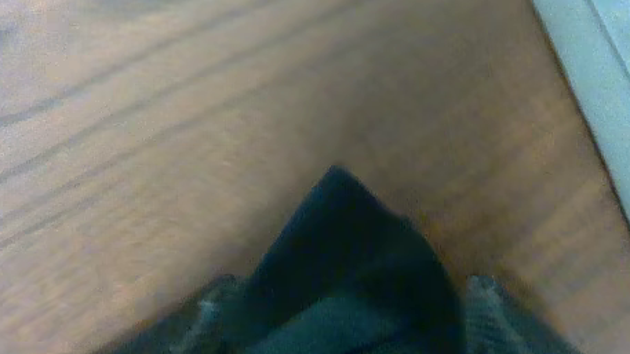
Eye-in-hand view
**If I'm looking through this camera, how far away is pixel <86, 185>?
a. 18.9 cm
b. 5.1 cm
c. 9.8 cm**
a. 18.9 cm

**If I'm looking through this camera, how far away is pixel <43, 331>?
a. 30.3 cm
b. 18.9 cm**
b. 18.9 cm

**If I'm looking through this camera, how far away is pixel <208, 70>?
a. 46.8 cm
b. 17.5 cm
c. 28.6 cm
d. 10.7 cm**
b. 17.5 cm

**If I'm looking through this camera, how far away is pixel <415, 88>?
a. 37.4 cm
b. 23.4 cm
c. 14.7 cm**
c. 14.7 cm

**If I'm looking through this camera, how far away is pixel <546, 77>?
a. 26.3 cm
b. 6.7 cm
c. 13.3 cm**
c. 13.3 cm

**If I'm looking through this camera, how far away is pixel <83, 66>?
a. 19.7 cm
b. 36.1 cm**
a. 19.7 cm

